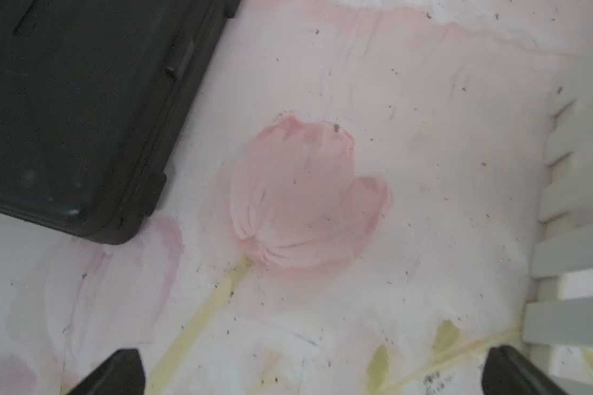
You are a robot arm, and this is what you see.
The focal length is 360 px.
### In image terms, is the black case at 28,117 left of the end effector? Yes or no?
yes

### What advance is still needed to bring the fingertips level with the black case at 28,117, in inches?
5.2 inches

